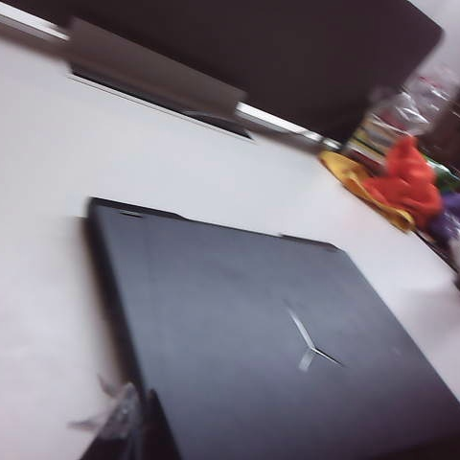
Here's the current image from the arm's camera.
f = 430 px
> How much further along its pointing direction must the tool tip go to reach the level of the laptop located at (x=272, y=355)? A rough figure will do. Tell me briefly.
Still 20 centimeters.
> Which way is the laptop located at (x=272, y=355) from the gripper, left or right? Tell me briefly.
From what I can see, right.
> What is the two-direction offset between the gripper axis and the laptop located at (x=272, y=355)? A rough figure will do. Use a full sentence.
It's 8 centimeters right and 19 centimeters down in the gripper's frame.
